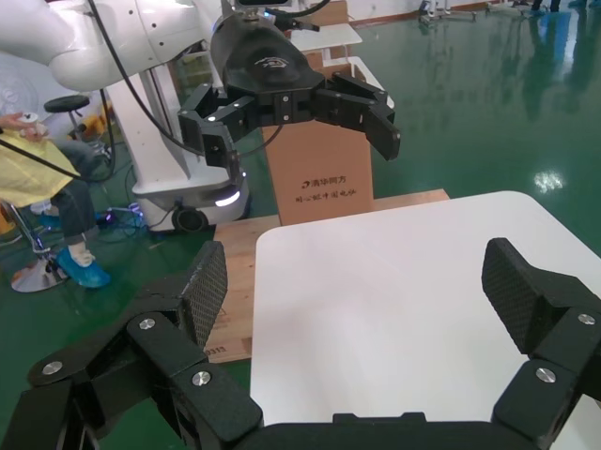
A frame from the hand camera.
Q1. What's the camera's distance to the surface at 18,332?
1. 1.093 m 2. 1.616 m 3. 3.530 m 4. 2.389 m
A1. 2. 1.616 m

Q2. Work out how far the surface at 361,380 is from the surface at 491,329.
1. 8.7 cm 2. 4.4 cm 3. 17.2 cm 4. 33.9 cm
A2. 3. 17.2 cm

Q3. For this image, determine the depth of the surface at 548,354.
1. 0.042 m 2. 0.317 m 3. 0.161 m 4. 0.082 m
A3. 4. 0.082 m

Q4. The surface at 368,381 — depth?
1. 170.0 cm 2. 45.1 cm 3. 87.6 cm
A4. 2. 45.1 cm

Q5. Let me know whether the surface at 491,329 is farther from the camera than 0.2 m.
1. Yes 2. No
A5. 1. Yes

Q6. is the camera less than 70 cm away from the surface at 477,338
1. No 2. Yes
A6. 2. Yes

